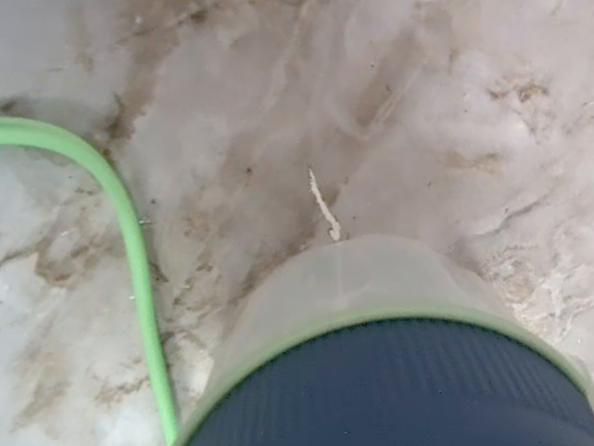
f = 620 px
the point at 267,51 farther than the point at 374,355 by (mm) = 59
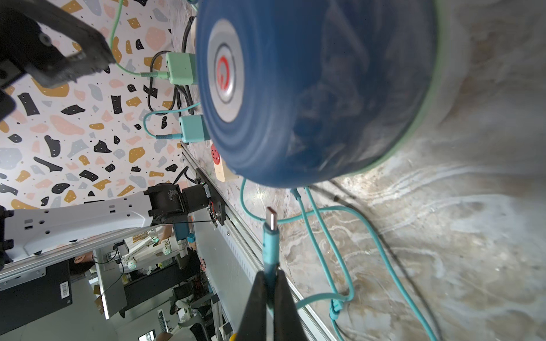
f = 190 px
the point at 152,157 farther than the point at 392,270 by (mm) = 555
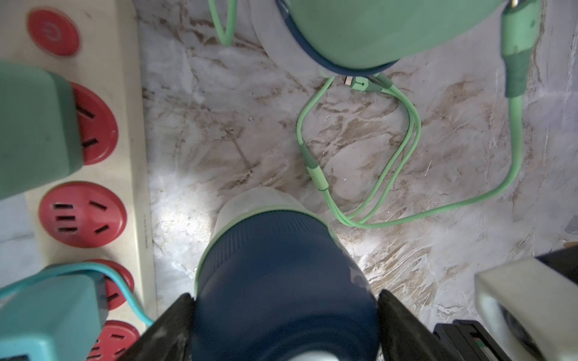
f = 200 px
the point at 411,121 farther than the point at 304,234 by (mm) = 109
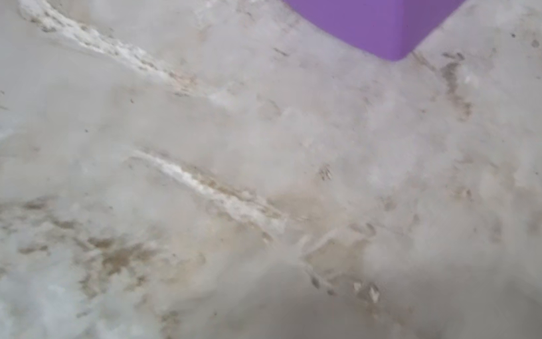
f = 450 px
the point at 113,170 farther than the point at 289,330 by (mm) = 45
